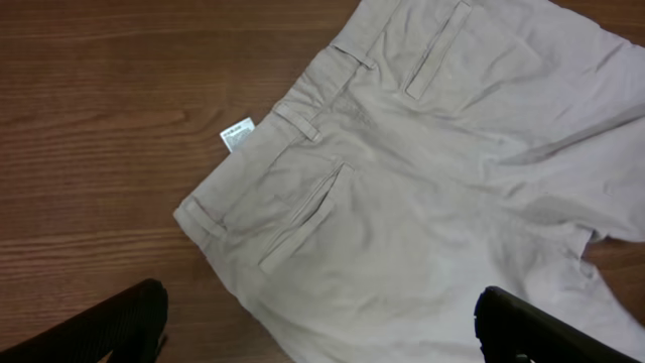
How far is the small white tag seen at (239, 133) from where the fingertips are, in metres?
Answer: 0.289 m
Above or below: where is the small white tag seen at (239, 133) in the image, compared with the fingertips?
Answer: above
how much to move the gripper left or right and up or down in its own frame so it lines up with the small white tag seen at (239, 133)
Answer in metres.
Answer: 0.092 m to the left / 0.037 m down
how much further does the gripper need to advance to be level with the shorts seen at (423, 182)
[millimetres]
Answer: 266 mm
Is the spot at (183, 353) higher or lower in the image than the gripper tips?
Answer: lower
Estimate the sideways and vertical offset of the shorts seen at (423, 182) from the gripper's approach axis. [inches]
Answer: 4.5 in to the right / 3.6 in down
